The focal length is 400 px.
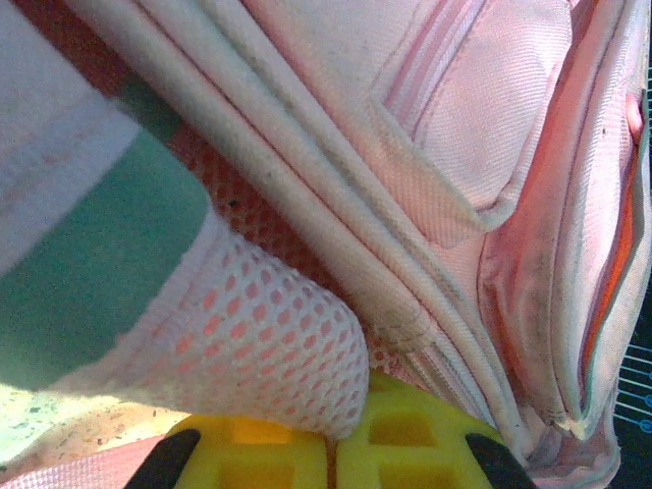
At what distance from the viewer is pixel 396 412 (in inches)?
2.75

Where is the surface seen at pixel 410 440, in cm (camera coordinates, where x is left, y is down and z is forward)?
(-1.5, 3.5, 6.9)

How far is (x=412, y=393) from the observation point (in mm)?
76

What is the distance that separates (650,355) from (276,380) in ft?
2.445

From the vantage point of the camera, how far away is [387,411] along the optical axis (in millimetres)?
70

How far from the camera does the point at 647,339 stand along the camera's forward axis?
60.4 centimetres

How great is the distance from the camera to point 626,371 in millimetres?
601

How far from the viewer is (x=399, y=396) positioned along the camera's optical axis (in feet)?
0.238

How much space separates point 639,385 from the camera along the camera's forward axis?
58.4 cm

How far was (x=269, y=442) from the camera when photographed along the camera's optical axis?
61 millimetres

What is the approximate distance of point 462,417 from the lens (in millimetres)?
67

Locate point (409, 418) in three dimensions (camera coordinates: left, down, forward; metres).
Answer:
(-0.015, 0.031, 0.069)

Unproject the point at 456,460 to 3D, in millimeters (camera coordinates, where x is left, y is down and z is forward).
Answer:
(-19, 31, 56)
